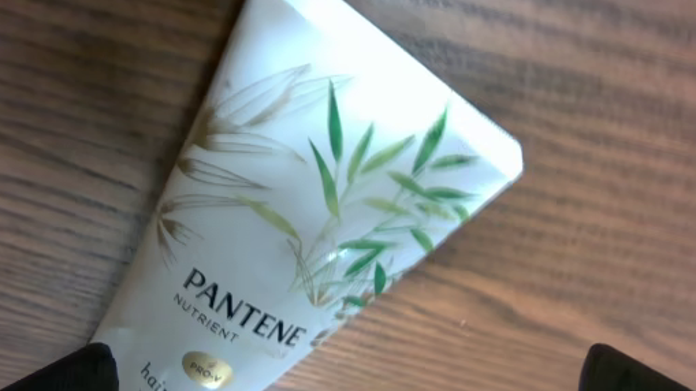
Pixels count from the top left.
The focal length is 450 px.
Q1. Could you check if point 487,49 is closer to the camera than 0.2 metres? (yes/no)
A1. yes

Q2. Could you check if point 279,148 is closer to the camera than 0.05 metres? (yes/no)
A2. no

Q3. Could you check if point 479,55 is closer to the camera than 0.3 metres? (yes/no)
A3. yes

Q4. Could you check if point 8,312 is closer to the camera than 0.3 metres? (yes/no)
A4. yes

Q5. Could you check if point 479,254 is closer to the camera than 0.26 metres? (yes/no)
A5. yes

